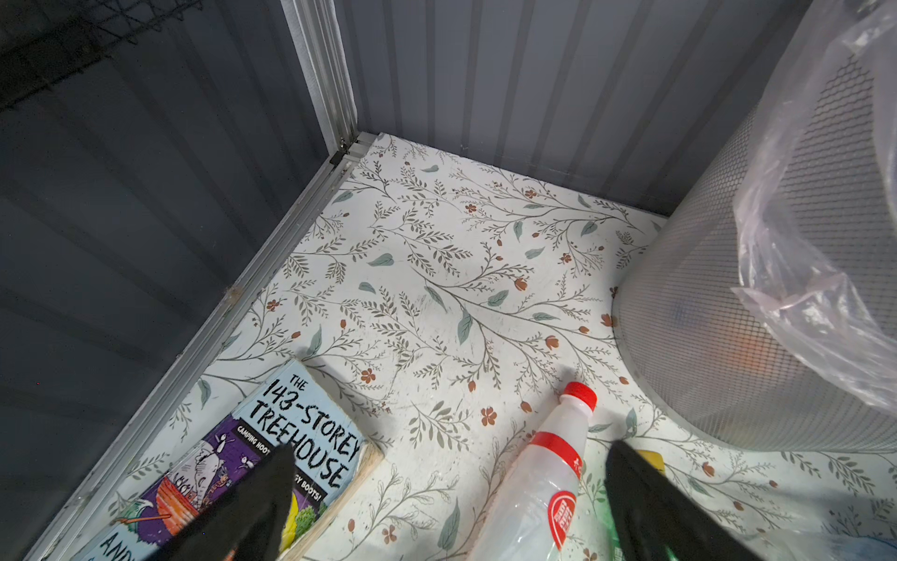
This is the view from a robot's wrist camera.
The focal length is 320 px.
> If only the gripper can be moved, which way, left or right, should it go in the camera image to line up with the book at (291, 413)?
left
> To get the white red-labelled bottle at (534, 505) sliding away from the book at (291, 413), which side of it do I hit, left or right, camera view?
left
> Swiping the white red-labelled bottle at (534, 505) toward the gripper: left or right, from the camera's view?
left
